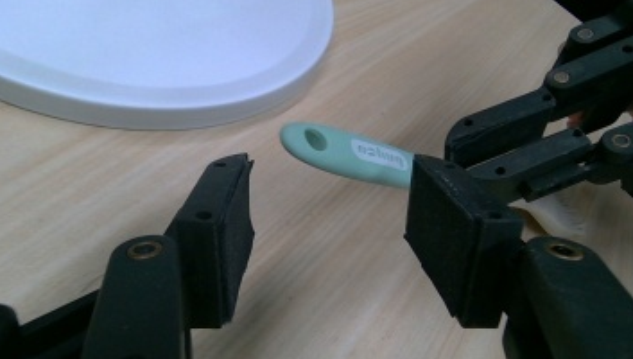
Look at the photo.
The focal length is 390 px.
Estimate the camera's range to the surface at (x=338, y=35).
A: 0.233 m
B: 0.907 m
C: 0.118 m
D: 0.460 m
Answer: A
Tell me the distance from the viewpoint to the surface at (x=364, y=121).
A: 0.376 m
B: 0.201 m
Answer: B
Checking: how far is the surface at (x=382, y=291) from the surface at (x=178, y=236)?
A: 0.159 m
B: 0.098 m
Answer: B
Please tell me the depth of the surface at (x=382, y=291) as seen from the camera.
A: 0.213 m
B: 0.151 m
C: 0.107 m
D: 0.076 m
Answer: B
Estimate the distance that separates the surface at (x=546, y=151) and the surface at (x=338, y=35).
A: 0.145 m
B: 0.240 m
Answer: A
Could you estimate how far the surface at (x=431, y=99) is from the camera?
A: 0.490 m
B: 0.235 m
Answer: B
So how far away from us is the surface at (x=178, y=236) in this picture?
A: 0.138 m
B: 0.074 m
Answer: B
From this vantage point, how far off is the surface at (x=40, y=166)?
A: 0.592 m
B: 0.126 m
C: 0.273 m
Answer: B
